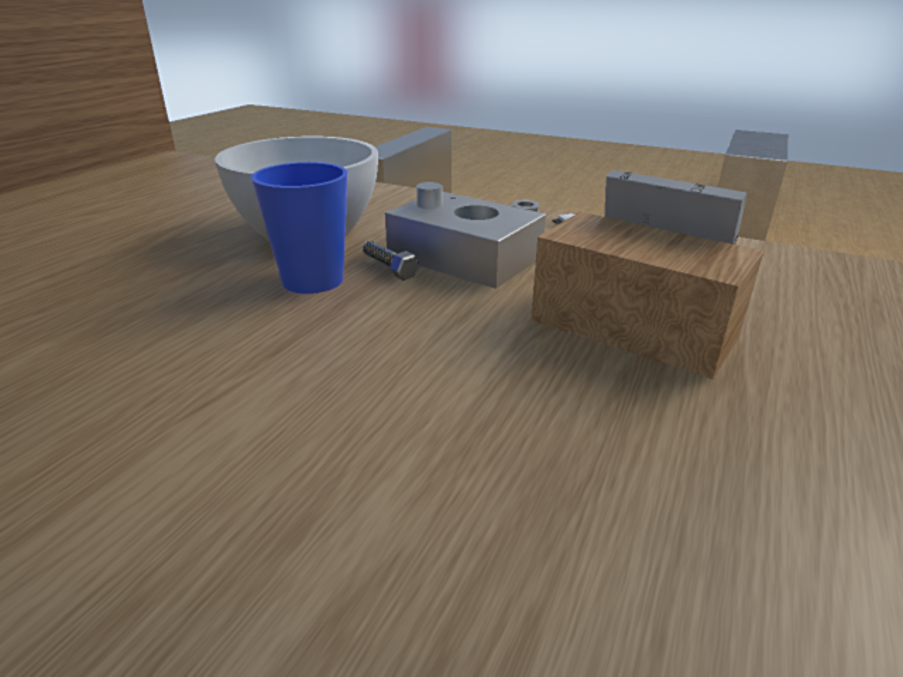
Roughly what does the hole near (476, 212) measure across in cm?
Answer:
3.7 centimetres
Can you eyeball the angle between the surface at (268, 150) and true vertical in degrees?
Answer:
5°
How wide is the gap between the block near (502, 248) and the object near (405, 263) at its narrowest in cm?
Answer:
0.7 centimetres
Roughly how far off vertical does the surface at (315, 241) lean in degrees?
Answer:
7°
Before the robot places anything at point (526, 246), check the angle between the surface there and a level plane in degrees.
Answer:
90°
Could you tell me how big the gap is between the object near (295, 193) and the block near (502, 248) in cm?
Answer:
4.4 centimetres
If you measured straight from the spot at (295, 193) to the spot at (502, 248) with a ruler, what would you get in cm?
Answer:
15.1 centimetres
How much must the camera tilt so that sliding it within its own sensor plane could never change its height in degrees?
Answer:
59°
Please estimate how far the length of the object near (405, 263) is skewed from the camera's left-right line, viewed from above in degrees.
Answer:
49°
